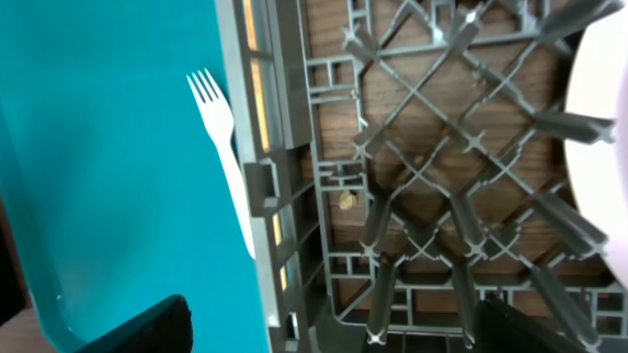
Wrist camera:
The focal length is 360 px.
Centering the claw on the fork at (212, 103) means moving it 0.10 m left and 0.01 m up.
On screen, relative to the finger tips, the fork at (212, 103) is higher.
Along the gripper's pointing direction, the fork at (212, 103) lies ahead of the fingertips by 0.21 m.
